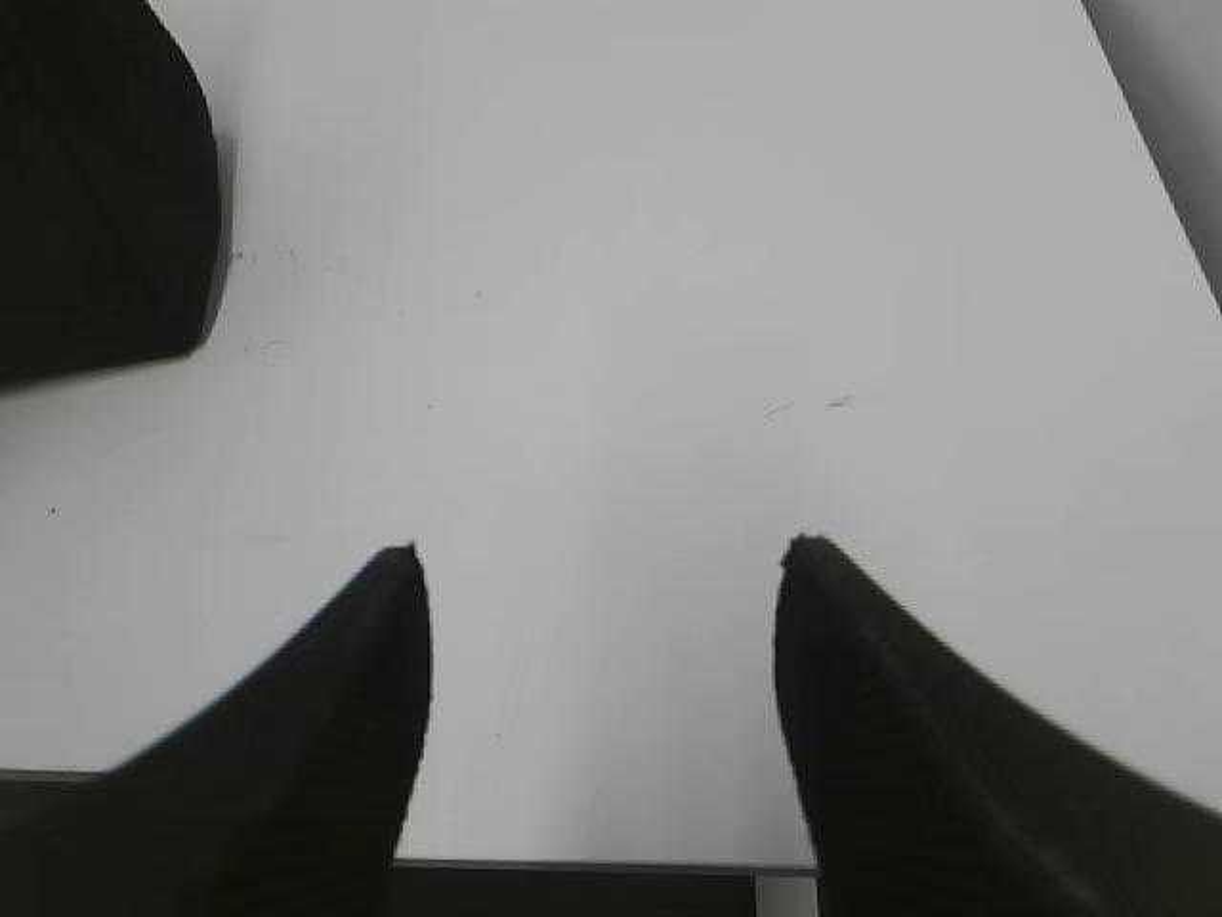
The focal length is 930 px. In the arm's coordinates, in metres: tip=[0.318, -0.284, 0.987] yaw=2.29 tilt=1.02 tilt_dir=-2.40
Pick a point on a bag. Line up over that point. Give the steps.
Bag: at (98, 193)
Spot straight below the gripper: (619, 882)
Gap right in the image ≈ -0.188 m
Gap up in the image ≈ 0.224 m
Image right, in the arm's axes = (cos(yaw), sin(yaw)) = (cos(2.29), sin(2.29)) = (-0.659, 0.752)
Image up, in the arm's axes = (-sin(yaw), cos(yaw)) = (-0.752, -0.659)
Move = gap right * image right + gap up * image up = -0.188 * (-0.659, 0.752) + 0.224 * (-0.752, -0.659) = (-0.045, -0.289) m
Target = tip + move = (0.318, -0.284) + (-0.045, -0.289) = (0.273, -0.573) m
Length of the move = sqrt((-0.045)^2 + (-0.289)^2) = 0.292 m
Lined up before moving (within 0.02 m)? 0.292 >= 0.02, so no
